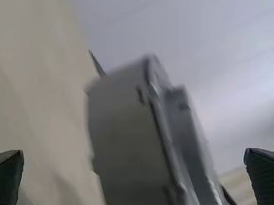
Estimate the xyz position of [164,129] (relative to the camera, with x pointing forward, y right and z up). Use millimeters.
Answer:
(102, 8, -8)

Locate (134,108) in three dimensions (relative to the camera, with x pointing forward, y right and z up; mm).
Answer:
(104, -1, -2)

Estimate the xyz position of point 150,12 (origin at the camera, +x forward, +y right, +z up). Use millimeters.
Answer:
(935, 35, 246)

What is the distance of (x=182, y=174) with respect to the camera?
104 mm

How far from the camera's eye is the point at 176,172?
0.099 meters

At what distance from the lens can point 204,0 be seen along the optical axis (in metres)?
0.946

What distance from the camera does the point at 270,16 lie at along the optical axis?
1.035 metres

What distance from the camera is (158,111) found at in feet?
0.336

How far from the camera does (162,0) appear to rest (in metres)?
0.914

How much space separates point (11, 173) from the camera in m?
0.091

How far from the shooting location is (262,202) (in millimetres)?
96

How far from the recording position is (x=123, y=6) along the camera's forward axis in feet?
2.915
